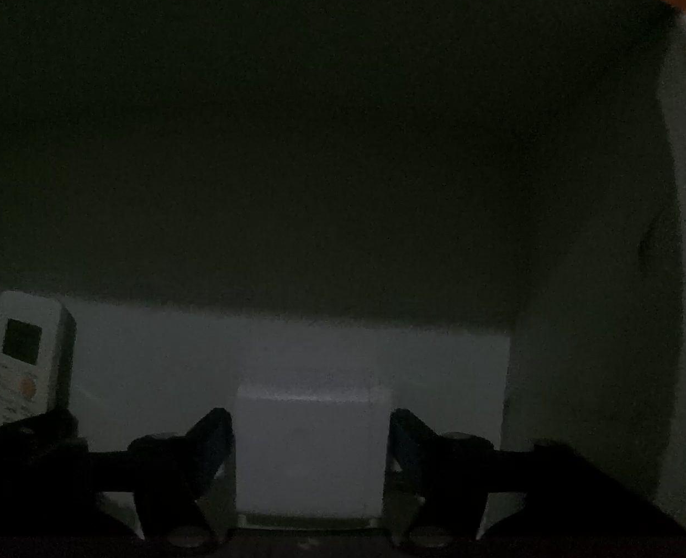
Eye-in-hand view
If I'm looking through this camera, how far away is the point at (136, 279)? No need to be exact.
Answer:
175 mm.
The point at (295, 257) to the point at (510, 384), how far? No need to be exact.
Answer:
111 mm.
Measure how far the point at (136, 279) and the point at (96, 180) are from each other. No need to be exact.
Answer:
63 mm.
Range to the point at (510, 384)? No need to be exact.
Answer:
168 mm.
